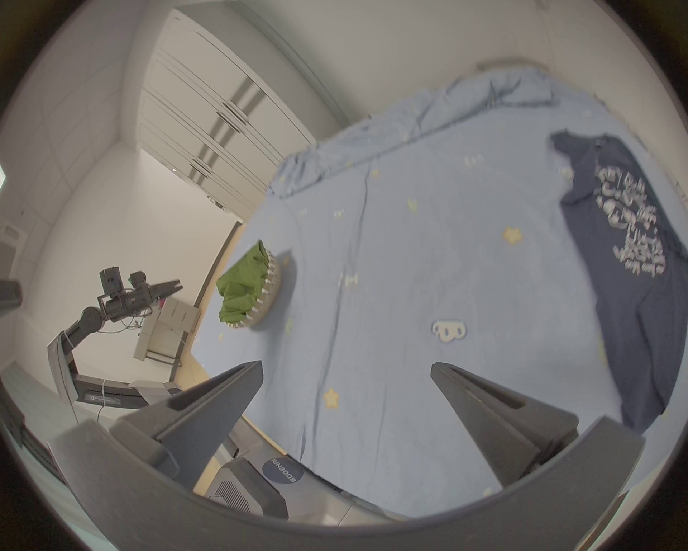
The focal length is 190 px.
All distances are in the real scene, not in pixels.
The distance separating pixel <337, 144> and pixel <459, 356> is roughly 91.0cm.
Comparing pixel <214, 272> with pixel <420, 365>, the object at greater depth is pixel <214, 272>.
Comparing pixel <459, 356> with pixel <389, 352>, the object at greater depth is pixel <389, 352>.
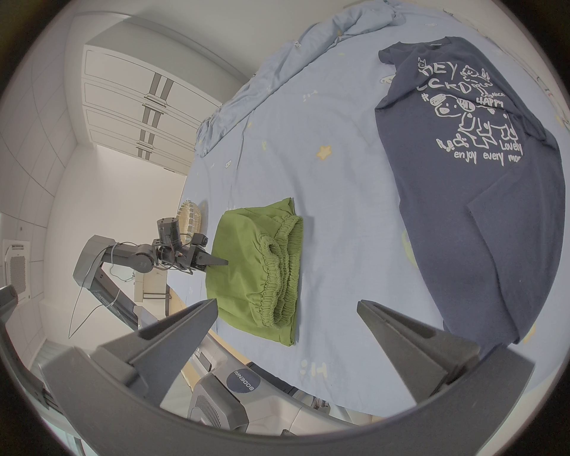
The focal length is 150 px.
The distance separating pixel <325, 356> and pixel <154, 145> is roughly 242.4cm.
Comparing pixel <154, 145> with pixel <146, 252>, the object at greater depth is pixel <154, 145>.
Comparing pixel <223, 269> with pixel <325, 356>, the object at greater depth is pixel <223, 269>.
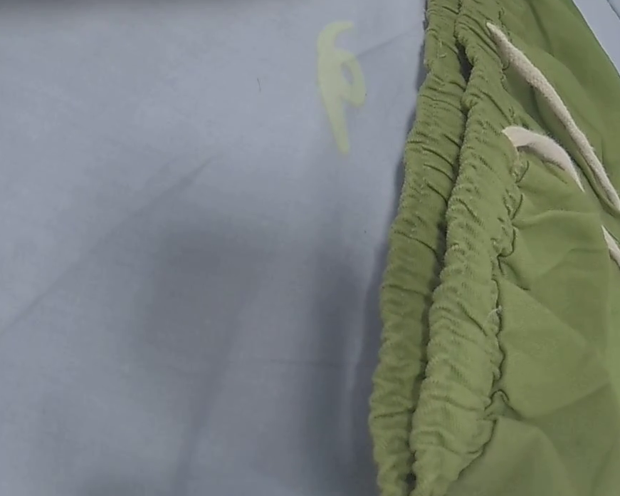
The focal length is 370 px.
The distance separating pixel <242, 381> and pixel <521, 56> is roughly 17.1cm.
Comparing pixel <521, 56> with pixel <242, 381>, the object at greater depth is pixel <521, 56>.
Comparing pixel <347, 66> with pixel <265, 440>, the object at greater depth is pixel <347, 66>.
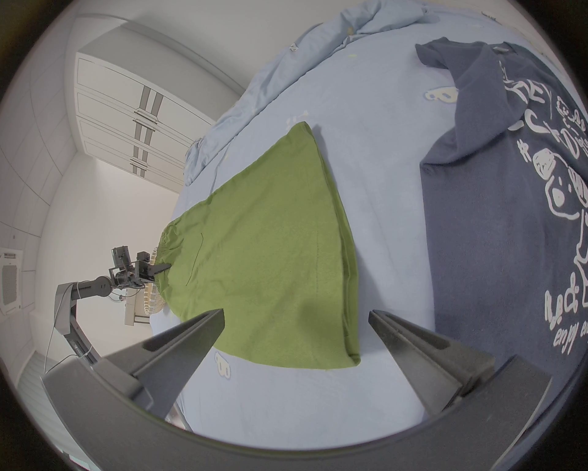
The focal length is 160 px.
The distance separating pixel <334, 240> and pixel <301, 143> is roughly 14.5cm.
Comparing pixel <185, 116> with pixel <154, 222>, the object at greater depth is pixel <154, 222>.
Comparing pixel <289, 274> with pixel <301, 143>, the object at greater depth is pixel <301, 143>.
